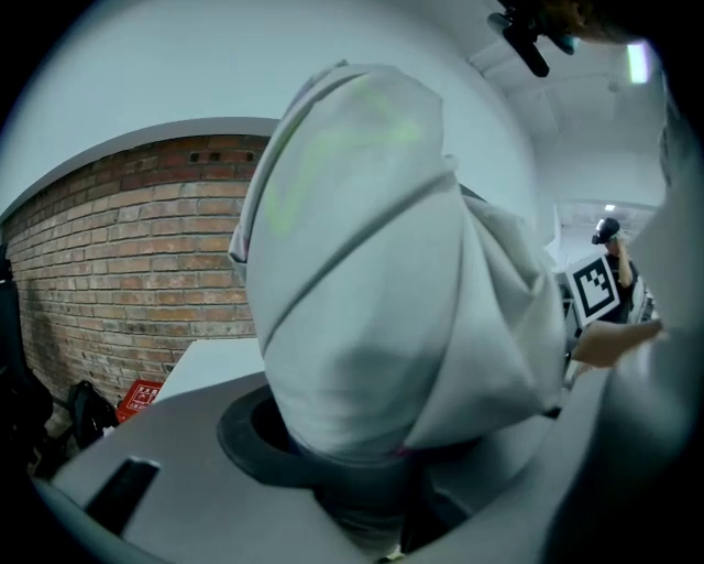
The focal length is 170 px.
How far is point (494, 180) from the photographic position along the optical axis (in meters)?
0.74

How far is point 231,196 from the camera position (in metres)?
0.43

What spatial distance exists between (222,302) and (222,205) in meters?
0.32

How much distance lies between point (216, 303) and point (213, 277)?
9.2 cm

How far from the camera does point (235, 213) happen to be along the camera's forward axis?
17.66 inches

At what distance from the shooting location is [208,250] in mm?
436

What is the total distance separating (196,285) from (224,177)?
368 mm

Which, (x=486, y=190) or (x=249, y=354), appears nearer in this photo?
(x=249, y=354)

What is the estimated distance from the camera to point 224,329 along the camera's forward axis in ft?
1.64

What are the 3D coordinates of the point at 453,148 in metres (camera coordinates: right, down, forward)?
(0.465, -0.612, 0.565)

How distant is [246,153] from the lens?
41.3 cm

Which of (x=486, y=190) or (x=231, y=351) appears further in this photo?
(x=486, y=190)

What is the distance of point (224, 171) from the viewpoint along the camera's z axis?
1.313ft

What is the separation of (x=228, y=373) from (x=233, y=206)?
50.3 cm

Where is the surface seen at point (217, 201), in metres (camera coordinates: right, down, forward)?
(-0.430, -0.259, 0.415)

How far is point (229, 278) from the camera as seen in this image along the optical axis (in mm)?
480

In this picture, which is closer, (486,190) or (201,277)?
(201,277)
